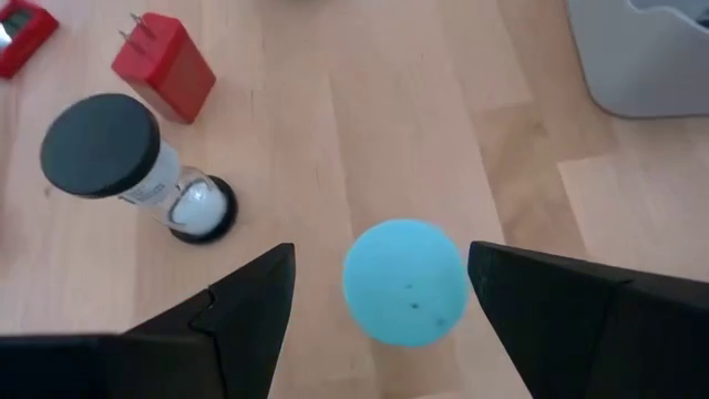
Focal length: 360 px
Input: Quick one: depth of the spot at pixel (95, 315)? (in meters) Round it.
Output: It's about 0.22 m away.
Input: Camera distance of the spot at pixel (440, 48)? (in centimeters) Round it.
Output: That's 27 cm.
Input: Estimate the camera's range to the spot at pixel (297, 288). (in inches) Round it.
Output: Estimated at 9 in.
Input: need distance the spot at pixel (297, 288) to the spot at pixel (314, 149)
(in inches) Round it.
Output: roughly 4 in
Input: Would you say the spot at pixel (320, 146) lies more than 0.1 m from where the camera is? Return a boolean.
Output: true
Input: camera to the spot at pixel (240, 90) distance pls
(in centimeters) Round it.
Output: It's about 27 cm away.
